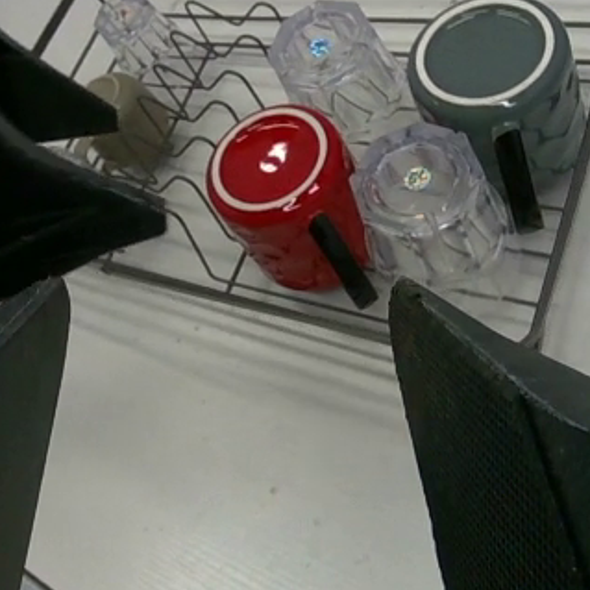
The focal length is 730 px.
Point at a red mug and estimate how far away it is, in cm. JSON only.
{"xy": [280, 169], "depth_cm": 40.0}
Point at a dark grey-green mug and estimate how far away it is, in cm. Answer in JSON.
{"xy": [494, 73], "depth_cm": 37.2}
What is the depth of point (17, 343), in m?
0.115
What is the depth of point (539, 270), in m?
0.423
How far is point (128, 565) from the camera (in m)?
0.442
